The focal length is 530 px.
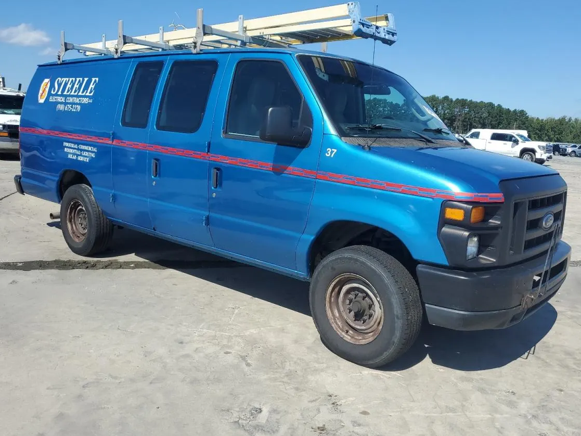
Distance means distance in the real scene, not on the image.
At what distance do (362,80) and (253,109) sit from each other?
0.98m

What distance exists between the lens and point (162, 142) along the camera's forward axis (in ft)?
16.3

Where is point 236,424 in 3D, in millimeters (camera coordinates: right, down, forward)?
(-313, 1199, 3081)

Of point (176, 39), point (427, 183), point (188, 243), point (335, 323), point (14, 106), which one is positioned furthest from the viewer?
point (14, 106)

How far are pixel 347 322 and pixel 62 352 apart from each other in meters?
2.09

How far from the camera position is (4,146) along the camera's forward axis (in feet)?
50.6

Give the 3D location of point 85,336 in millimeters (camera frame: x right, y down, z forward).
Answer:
(-1599, 920, 4139)

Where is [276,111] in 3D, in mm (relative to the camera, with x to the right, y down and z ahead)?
(-102, -773, 3798)

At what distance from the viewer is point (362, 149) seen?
3722 millimetres

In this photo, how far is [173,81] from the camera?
16.5 feet

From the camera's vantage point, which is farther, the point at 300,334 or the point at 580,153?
the point at 580,153

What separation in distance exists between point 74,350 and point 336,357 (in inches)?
76.1

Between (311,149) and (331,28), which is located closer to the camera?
(311,149)

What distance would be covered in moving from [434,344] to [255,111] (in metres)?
2.43

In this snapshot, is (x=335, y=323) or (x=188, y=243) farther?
(x=188, y=243)

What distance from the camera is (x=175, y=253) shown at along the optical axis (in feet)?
21.9

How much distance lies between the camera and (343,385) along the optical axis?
11.8 feet

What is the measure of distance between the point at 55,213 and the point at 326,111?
6.21m

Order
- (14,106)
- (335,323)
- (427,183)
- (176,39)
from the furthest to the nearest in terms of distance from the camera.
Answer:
(14,106) > (176,39) > (335,323) > (427,183)

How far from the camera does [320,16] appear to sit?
531 centimetres

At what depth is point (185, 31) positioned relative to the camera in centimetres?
634

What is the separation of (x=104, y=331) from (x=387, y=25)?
4.09m

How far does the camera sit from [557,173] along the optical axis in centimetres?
418
